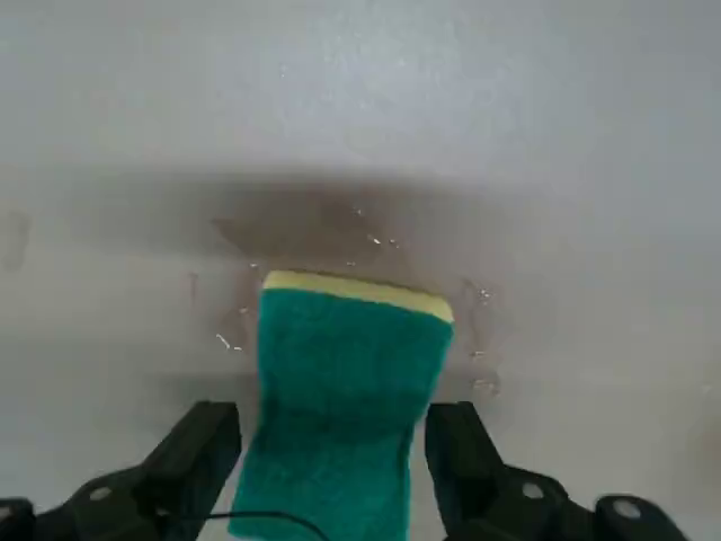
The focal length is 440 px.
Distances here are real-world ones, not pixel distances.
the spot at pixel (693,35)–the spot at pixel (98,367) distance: 9.9 inches
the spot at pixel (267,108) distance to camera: 5.9 inches
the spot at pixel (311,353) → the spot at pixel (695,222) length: 6.0 inches
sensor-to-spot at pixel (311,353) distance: 5.9 inches
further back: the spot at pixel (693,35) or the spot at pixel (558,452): the spot at pixel (558,452)
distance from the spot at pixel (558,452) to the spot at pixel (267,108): 7.4 inches
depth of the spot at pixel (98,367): 6.9 inches
